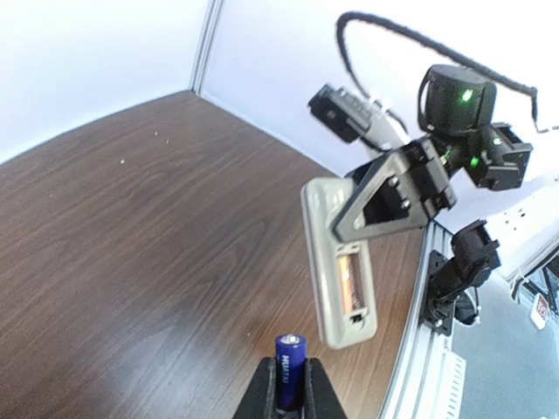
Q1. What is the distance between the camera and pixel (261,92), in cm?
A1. Pixel (261,92) sits 70.7cm from the camera.

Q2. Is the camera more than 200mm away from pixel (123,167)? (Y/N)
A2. Y

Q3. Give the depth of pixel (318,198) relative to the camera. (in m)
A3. Pixel (318,198) has a depth from the camera of 0.219m.

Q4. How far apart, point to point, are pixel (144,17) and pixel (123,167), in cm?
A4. Taking depth into account, pixel (144,17) and pixel (123,167) are 35.1cm apart.

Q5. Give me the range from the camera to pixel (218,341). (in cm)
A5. Pixel (218,341) sits 31.0cm from the camera.

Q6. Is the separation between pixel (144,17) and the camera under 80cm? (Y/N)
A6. Y

